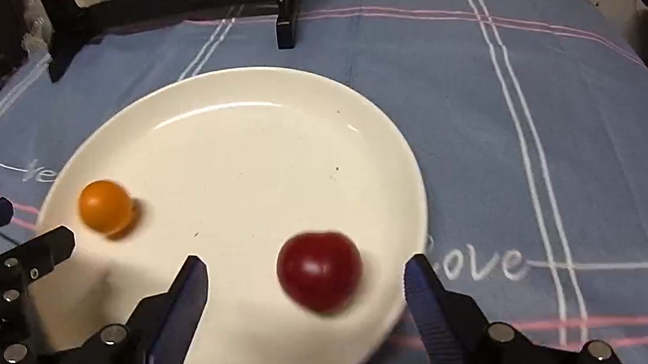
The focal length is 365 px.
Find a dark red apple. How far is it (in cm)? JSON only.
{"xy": [319, 270], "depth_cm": 15.7}
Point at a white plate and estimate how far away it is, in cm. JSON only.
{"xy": [254, 102], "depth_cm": 27.8}
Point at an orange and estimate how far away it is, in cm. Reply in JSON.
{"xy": [106, 205], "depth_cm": 20.8}
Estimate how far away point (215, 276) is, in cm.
20.2
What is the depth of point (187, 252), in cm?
21.3
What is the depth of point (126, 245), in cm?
22.1
